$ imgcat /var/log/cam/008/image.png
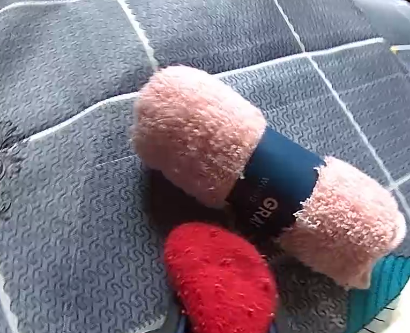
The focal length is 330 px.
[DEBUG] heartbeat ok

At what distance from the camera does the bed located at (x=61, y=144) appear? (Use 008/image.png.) 15 centimetres
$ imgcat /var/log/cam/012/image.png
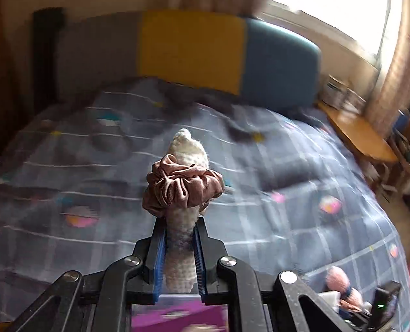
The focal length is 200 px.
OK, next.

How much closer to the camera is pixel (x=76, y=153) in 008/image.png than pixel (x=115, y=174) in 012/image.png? 24 centimetres
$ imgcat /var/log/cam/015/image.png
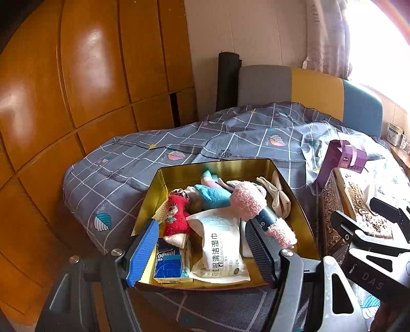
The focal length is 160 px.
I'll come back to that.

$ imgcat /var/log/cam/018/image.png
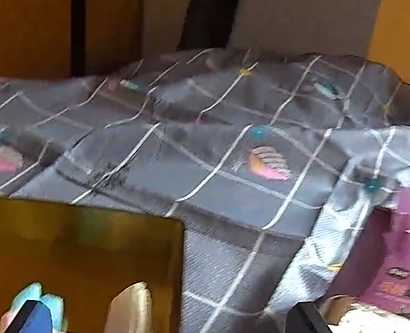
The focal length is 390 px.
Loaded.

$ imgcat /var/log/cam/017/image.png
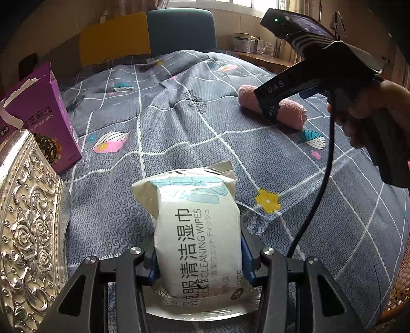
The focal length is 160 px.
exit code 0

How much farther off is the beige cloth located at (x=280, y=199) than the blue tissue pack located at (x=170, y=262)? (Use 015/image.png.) 7 centimetres
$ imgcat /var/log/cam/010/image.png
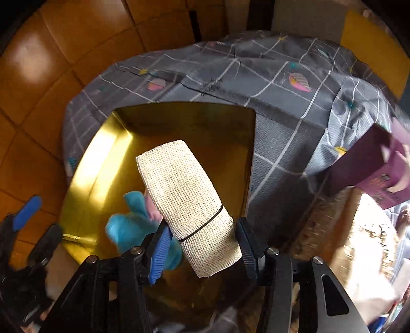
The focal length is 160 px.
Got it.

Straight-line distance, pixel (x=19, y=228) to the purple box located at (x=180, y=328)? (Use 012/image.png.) 38 centimetres
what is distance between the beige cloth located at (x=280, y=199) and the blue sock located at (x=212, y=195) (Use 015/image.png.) 13 centimetres
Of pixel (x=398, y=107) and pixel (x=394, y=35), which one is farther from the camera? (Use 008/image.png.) pixel (x=394, y=35)
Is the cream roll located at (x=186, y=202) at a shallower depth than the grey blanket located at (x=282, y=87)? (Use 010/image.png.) yes
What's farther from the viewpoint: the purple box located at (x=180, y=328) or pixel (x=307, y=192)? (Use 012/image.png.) pixel (x=307, y=192)
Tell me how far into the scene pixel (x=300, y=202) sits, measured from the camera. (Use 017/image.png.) 13 centimetres
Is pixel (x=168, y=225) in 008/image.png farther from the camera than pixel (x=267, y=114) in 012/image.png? no
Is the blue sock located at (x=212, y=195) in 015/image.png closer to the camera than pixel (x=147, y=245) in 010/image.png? no
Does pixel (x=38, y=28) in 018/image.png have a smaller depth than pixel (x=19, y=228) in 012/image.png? no
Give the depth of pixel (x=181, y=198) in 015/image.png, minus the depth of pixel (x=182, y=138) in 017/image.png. 8 centimetres
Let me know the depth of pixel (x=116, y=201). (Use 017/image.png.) 13 centimetres
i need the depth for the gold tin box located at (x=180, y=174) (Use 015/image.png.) 38 centimetres
